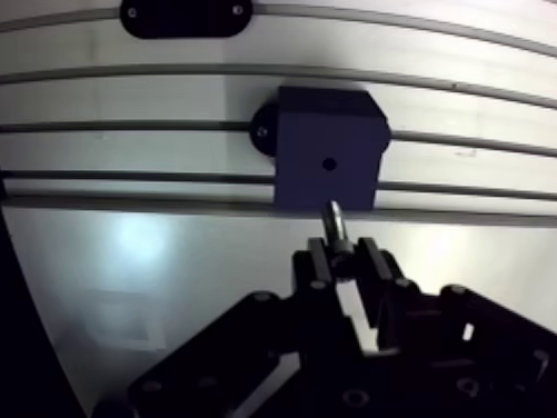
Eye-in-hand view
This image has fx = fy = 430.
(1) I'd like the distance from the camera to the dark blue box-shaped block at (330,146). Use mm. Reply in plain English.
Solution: Measured from the camera, the dark blue box-shaped block at (330,146) is 290mm away.
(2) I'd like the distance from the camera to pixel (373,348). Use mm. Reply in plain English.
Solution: Measured from the camera, pixel (373,348) is 482mm away.
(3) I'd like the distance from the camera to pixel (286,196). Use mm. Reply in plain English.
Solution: Measured from the camera, pixel (286,196) is 308mm away.
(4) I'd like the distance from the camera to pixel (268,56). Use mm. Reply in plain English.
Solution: Measured from the camera, pixel (268,56) is 324mm away.
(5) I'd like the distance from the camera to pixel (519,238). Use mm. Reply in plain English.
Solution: Measured from the camera, pixel (519,238) is 405mm away.
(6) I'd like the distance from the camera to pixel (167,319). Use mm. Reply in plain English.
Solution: Measured from the camera, pixel (167,319) is 458mm away.
